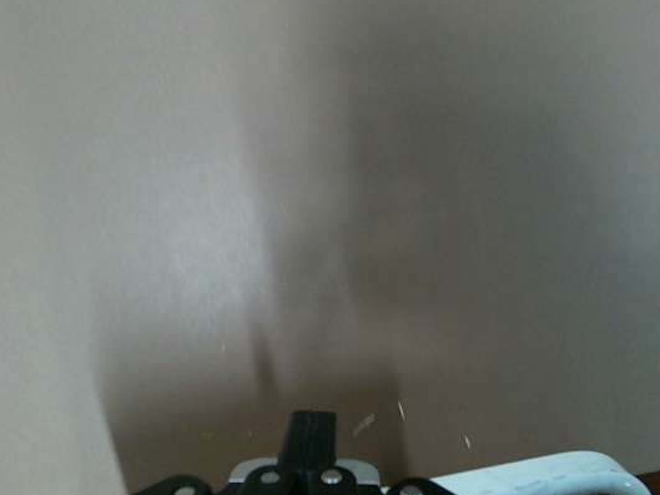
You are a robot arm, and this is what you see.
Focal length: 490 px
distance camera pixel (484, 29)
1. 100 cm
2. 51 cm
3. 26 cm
3
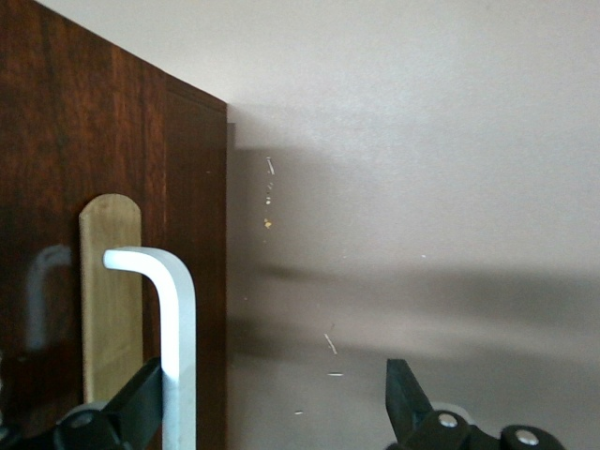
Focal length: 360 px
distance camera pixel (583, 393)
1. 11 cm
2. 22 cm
2
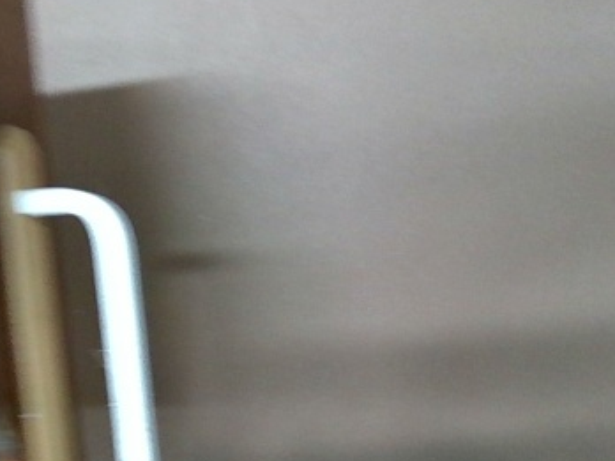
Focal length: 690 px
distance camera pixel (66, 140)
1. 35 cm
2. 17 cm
1
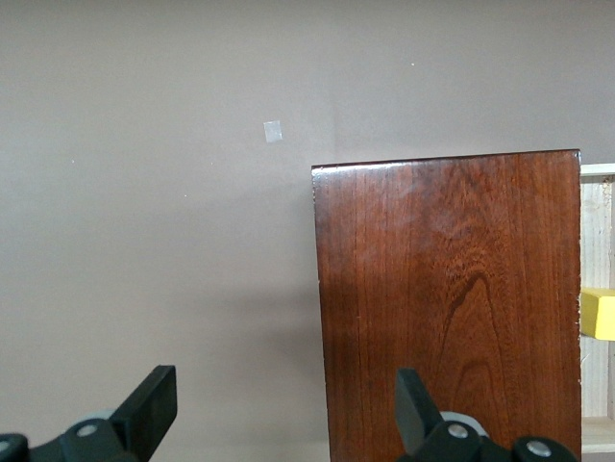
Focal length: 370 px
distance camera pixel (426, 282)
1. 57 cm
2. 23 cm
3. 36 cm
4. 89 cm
3
